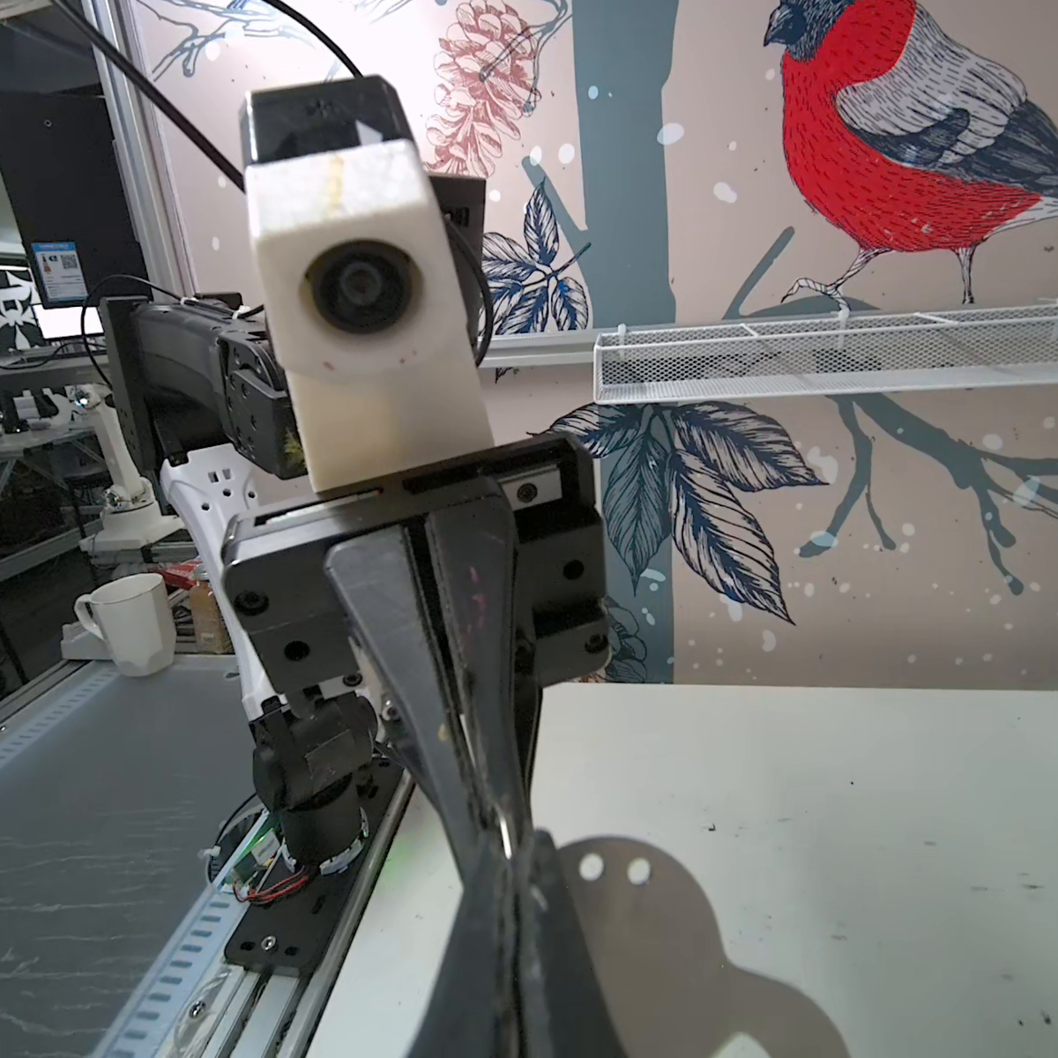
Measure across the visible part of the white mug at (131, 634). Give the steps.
Real size ≈ 12.2 cm
Edges: (114, 581), (145, 675)
Size in pixels = √((145 - 114)² + (675 - 581)²) = 99 px
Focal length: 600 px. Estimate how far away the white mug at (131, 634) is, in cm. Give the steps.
Depth = focal length · real size / size in pixels = 600 · 12.2 / 99 = 73.9 cm
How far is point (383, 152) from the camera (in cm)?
10.0
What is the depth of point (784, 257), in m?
0.608
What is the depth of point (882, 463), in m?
0.653
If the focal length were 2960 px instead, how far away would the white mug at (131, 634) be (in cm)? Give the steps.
Depth = focal length · real size / size in pixels = 2960 · 12.2 / 99 = 364.8 cm
